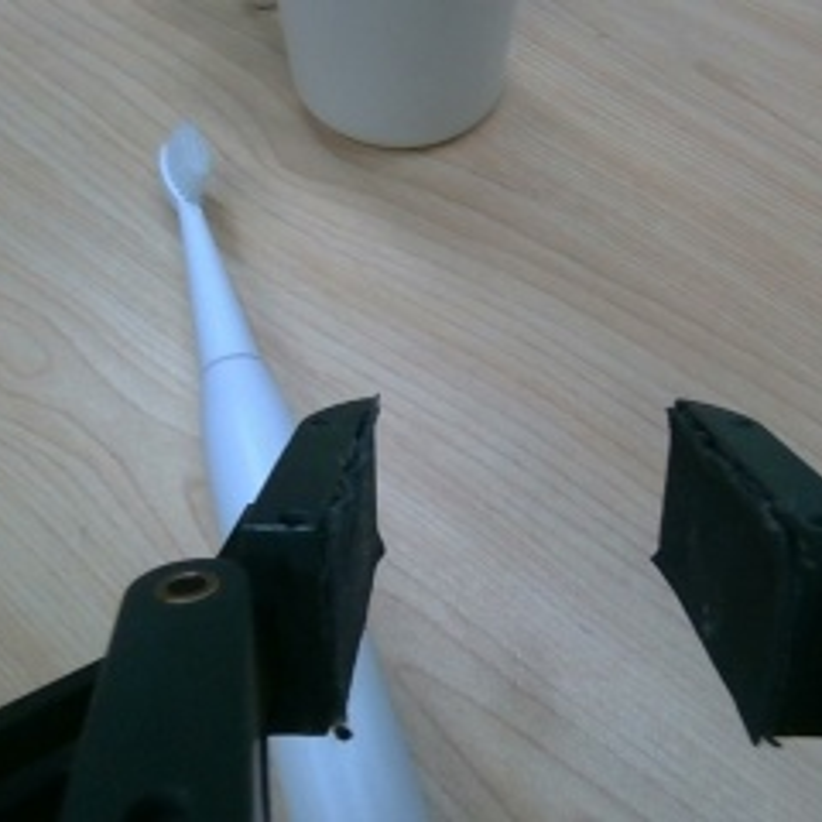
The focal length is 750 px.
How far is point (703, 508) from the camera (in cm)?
8.7
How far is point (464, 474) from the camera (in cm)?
18.8
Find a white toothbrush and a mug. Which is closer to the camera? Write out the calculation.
White toothbrush: at (351, 779), depth ≈ 14.5 cm
Mug: at (395, 59), depth ≈ 20.9 cm
Depths: 14.5 < 20.9
Closer: white toothbrush
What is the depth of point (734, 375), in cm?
20.6
